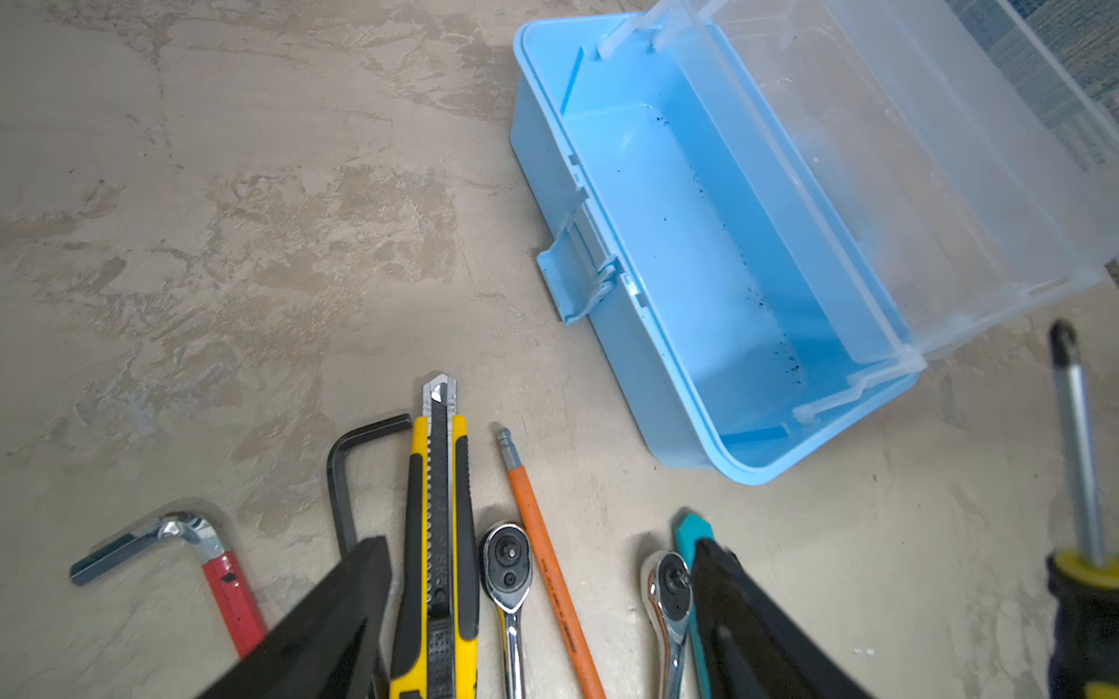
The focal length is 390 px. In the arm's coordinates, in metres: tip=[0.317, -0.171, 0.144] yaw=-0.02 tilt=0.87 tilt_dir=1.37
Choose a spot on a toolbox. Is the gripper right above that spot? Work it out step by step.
Toolbox: at (636, 374)
Going straight down, the gripper lands at: (487, 534)
Error right in the picture ≈ 0.079 m
Error up in the picture ≈ 0.078 m
Picture right, in the arm's axes = (cos(yaw), sin(yaw)) = (cos(-0.02), sin(-0.02)) = (1.000, -0.020)
Picture up, in the arm's axes = (-sin(yaw), cos(yaw)) = (0.020, 1.000)
Move = error right * picture right + error up * picture up = 0.079 * (1.000, -0.020) + 0.078 * (0.020, 1.000) = (0.081, 0.076) m
Target = tip + move = (0.317, -0.171) + (0.081, 0.076) = (0.398, -0.095) m
Distance to move = sqrt(0.081^2 + 0.076^2) = 0.111 m
Lined up (within 0.02 m)? 0.111 >= 0.02, so no
